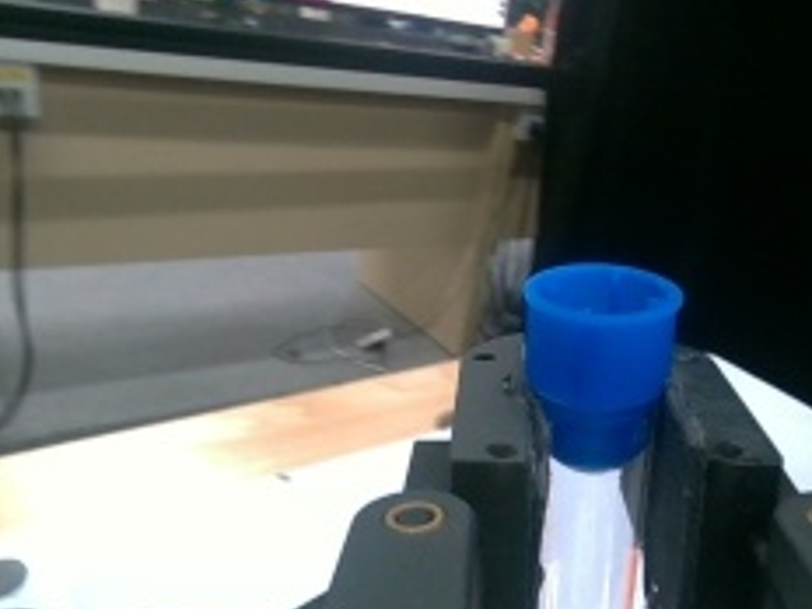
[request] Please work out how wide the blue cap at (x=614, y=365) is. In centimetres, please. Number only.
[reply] 1.7
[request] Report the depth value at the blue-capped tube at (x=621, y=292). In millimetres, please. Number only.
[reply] 97
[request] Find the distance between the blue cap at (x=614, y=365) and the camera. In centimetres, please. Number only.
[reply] 8.7
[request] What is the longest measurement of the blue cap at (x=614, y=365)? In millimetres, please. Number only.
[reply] 26
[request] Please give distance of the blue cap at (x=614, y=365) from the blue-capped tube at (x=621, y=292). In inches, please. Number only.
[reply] 0.6
